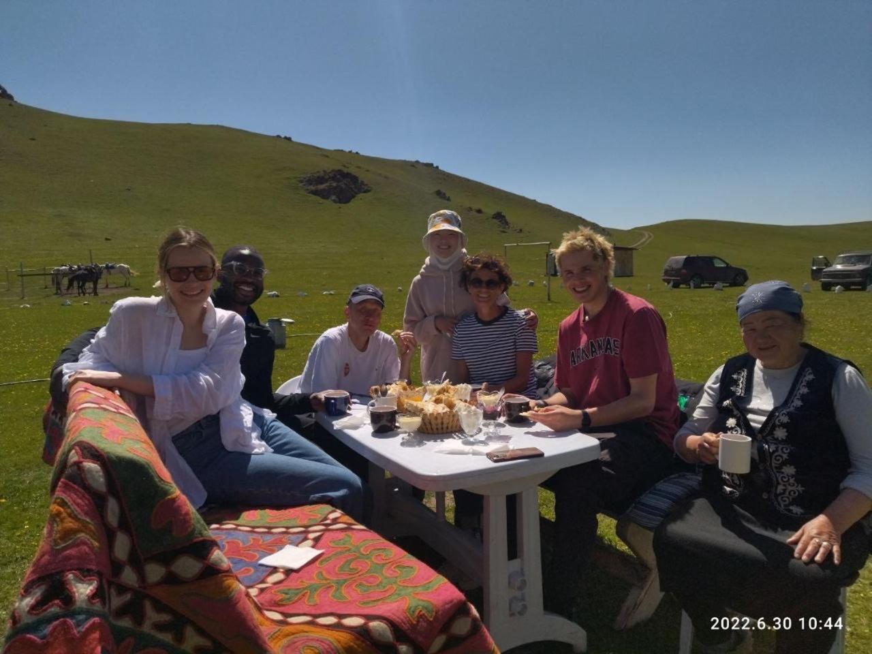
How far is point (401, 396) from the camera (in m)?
3.42
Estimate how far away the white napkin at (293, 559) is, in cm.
230.1
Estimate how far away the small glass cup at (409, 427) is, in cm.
297.5
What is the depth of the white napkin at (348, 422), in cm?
320.9
